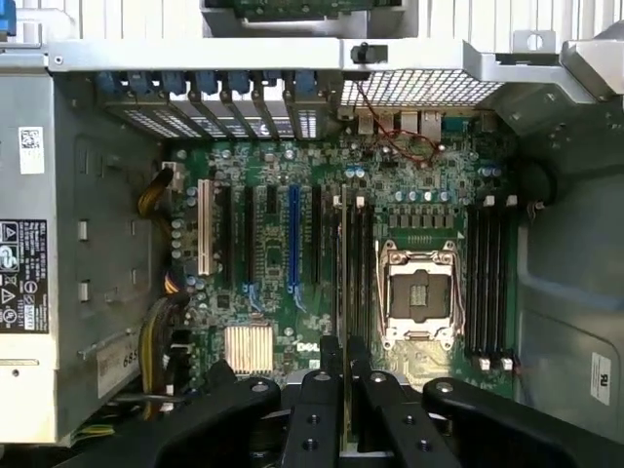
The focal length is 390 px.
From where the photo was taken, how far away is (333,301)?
0.356 meters

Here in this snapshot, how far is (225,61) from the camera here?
20.3 cm

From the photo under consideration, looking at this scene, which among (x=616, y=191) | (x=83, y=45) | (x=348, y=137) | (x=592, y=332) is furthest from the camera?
(x=348, y=137)

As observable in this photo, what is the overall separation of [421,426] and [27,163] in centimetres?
23.7

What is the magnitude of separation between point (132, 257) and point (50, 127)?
4.71 inches

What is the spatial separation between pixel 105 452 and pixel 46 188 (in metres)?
0.189

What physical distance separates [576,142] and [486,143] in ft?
0.290

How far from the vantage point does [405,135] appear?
34.4cm

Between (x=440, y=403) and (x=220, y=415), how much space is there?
55 millimetres

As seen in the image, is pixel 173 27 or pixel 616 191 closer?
pixel 616 191

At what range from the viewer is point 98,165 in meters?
0.255

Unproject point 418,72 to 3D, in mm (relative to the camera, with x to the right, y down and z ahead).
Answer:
(69, -107, 247)

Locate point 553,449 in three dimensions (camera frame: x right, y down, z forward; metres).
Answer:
(0.049, 0.043, 0.077)

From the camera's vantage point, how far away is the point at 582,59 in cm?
20.8

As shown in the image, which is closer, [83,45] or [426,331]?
[83,45]

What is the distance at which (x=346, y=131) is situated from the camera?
34.1 centimetres

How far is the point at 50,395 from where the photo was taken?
216 mm

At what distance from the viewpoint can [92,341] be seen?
0.819 feet

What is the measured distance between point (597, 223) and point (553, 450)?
23.5cm

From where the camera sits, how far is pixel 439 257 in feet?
1.161

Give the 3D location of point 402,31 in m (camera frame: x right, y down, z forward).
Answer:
(0.086, -0.197, 0.362)

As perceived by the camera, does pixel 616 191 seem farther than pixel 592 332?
No

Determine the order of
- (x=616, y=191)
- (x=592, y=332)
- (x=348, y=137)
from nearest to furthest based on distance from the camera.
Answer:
1. (x=616, y=191)
2. (x=592, y=332)
3. (x=348, y=137)
